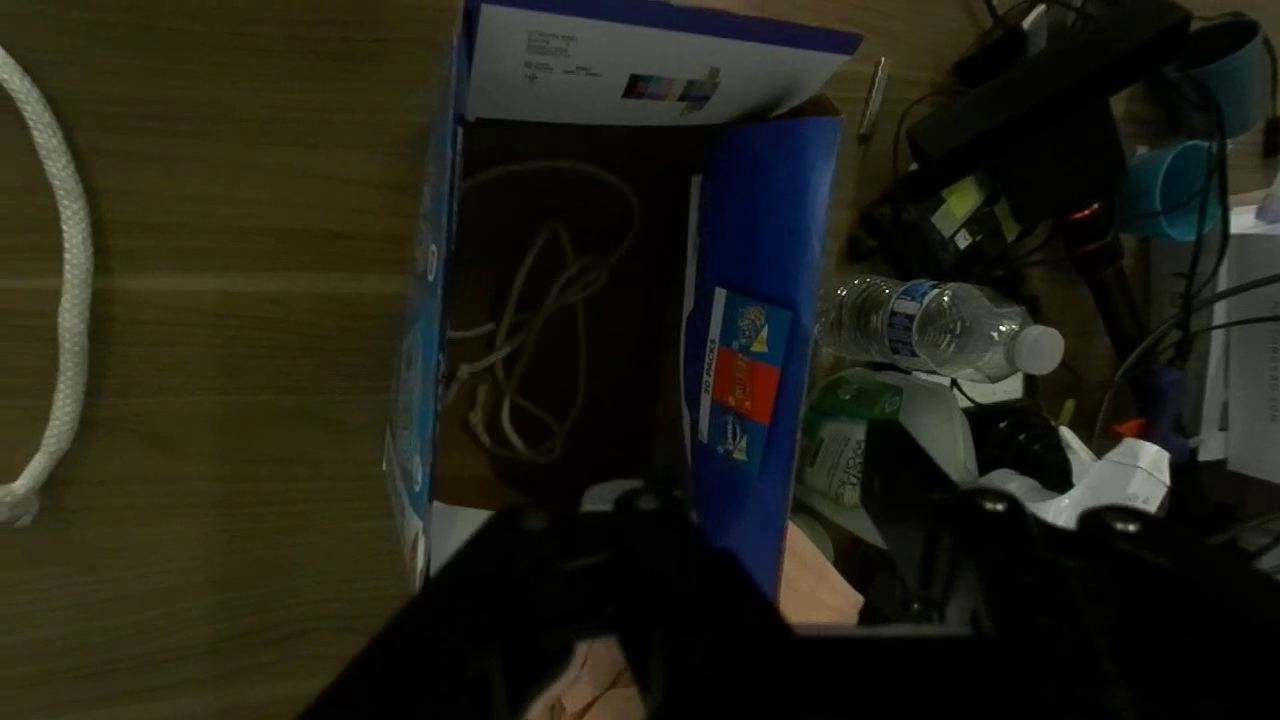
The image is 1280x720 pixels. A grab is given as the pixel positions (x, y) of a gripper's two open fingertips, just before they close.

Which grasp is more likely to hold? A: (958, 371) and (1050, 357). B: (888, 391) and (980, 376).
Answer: A

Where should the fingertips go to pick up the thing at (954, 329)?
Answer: [[984, 388], [1012, 289]]

